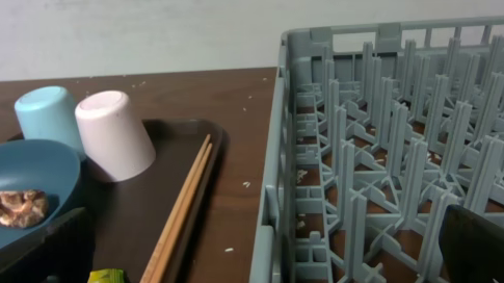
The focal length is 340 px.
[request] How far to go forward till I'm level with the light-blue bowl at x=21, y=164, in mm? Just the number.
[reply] 238
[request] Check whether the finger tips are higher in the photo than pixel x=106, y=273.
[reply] yes
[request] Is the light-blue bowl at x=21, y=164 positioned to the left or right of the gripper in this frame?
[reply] left
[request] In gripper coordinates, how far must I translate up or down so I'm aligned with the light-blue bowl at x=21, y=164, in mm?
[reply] down 134
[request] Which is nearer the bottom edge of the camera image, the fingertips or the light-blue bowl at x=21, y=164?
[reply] the fingertips
